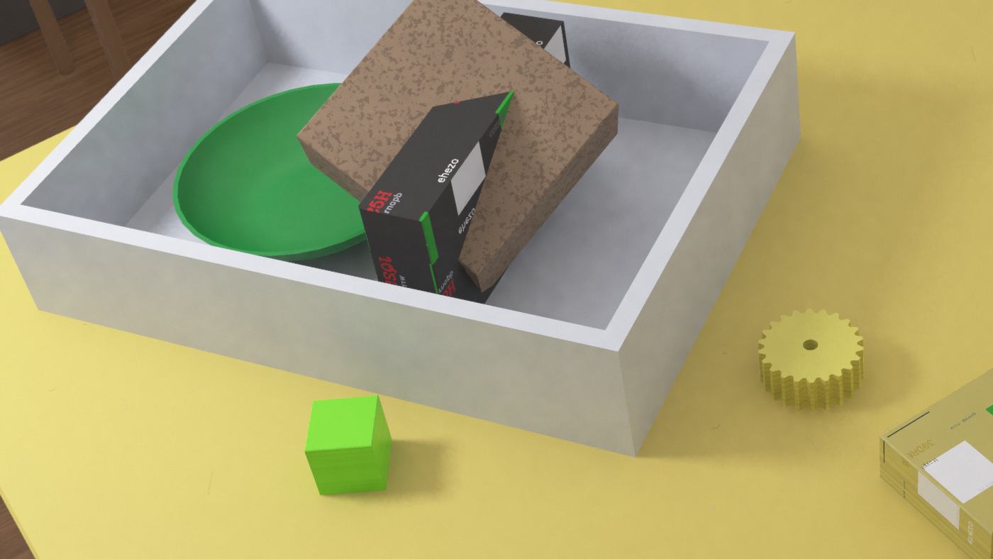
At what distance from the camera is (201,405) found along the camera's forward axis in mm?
914

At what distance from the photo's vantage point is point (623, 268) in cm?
93.4

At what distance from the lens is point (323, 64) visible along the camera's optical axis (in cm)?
112.0

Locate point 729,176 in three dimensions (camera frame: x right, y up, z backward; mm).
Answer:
(122, 54, -889)

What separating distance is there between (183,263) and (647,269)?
25.0cm

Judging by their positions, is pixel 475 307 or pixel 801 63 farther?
pixel 801 63

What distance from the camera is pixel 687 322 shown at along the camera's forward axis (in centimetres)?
87.1

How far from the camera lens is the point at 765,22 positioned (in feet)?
3.568

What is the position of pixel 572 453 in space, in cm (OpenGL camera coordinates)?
(3.8, -8.7, -84.5)

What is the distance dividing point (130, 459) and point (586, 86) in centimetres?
31.3

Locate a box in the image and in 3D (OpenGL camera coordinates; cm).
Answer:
[457, 69], at (-2.1, 11.3, -91.2)

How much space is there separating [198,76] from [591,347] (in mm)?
399

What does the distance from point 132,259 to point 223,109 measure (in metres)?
0.216

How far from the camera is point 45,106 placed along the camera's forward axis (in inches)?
107.20

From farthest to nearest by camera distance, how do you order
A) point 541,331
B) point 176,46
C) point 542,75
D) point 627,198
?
point 176,46
point 627,198
point 542,75
point 541,331

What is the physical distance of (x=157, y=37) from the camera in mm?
2820

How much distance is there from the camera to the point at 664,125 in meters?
1.022

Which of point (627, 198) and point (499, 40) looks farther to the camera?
point (627, 198)
